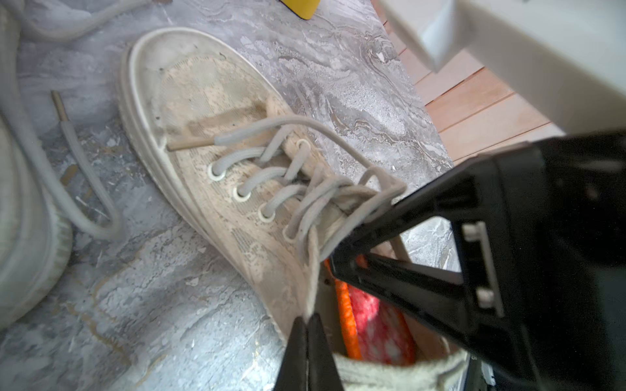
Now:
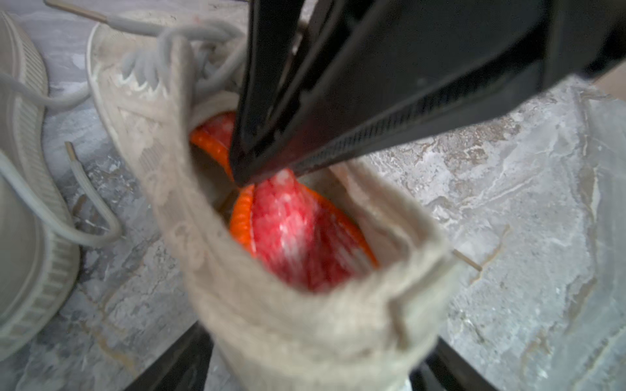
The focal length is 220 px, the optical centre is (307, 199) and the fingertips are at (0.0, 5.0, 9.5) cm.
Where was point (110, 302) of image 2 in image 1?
[102, 289]
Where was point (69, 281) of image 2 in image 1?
[64, 265]
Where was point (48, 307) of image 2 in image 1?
[45, 291]
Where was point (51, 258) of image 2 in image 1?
[56, 244]
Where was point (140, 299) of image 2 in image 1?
[134, 291]
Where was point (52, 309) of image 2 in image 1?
[45, 293]
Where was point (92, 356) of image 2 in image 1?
[81, 339]
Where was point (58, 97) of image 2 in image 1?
[41, 19]
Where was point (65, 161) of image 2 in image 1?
[50, 114]
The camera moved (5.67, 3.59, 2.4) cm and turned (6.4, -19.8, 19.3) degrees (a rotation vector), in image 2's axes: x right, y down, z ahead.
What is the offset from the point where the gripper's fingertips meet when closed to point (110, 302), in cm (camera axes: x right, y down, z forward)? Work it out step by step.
In image 1: (102, 289)
Lens distortion: small
Without the rotation = (102, 289) rotated by (-6.4, 19.8, -19.3) degrees = (240, 342)
Disparity in x = 240 - 110 = 130 px
Pixels from centre = 240 - 307 = -67 px
Depth = (focal length · move right - pixels from centre · move ahead) / disparity = (220 · 5.67 - (-67) · 2.4) / 130 = (1247.4 - (-160.8)) / 130 = 1408.2 / 130 = 10.8 cm
Right of the camera ≈ -9.7 cm
Down from the camera ≈ 4.7 cm
Offset = (right, down, depth) - fingertips = (-9.7, 4.7, 10.8) - (0.0, 5.0, 9.5) = (-9.7, -0.3, 1.3) cm
If I closed now, would that point be between the fingertips? no
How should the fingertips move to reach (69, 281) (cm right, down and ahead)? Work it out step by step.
In image 1: (64, 265)
Lens distortion: small
Without the rotation = (64, 265) rotated by (-6.4, 19.8, -19.3) degrees = (211, 326)
Disparity in x = 211 - 69 = 142 px
Pixels from centre = 211 - 307 = -96 px
Depth = (focal length · move right - pixels from centre · move ahead) / disparity = (220 · 5.67 - (-96) · 2.4) / 142 = (1247.4 - (-230.4)) / 142 = 1477.8 / 142 = 10.4 cm
Right of the camera ≈ -11.3 cm
Down from the camera ≈ 3.6 cm
Offset = (right, down, depth) - fingertips = (-11.3, 3.6, 10.4) - (0.0, 5.0, 9.5) = (-11.3, -1.4, 0.9) cm
If I closed now, would that point be between the fingertips? no
